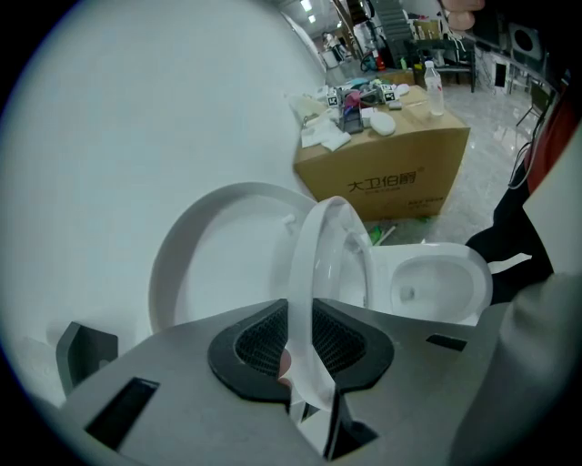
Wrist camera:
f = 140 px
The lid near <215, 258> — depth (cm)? I'd say 13.6 cm.
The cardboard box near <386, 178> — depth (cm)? I'd say 53.2 cm.
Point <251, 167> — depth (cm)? I'd say 39.7 cm.
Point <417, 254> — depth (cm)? I'd say 36.3 cm.
